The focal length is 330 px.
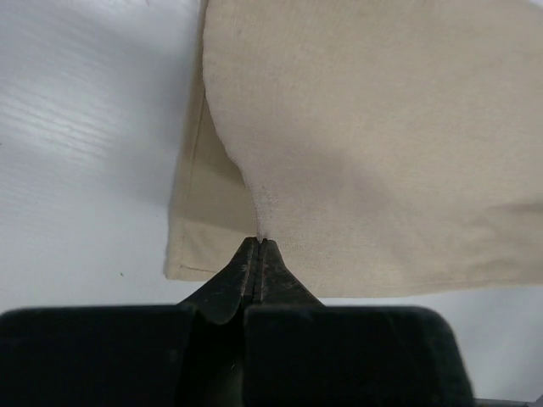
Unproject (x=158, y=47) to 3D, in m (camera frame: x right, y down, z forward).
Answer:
(-0.063, -0.088, 0.180)

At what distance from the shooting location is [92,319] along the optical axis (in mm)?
34

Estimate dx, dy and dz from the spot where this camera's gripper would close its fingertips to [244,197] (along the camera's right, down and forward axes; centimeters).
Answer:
(-1.5, -2.4, 9.1)

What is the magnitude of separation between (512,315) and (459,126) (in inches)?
13.78

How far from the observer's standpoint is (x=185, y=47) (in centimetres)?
18.4

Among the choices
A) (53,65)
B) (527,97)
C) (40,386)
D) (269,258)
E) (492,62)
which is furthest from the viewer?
(527,97)

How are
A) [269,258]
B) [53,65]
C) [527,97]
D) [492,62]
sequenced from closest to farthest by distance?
[269,258] < [53,65] < [492,62] < [527,97]

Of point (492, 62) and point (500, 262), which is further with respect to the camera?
point (500, 262)

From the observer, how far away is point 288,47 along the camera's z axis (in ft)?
0.65

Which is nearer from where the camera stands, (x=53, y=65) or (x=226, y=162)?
(x=53, y=65)

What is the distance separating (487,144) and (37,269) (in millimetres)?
355

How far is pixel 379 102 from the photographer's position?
0.23m

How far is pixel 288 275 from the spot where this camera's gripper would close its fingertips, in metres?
0.05

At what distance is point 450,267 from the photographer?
343 mm

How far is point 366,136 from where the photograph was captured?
238 millimetres

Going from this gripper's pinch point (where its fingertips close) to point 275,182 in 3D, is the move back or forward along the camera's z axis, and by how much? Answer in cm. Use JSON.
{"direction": "forward", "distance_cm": 8.7}

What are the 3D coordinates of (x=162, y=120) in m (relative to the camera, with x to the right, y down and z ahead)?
(-0.067, -0.053, 0.199)

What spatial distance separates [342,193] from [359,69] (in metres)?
0.09

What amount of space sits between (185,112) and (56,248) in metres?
0.12

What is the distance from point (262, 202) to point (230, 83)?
0.275 feet

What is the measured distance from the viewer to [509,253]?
362mm

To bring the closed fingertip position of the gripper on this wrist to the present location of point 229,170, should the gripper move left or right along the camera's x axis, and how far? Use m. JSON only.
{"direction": "left", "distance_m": 0.025}

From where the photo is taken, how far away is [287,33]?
19.4 centimetres

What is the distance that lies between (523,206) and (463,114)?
13.8cm

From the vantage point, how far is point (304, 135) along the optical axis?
224 millimetres

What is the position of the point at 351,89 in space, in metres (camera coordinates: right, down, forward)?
(0.052, -0.079, 0.221)

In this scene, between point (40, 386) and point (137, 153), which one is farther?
point (137, 153)
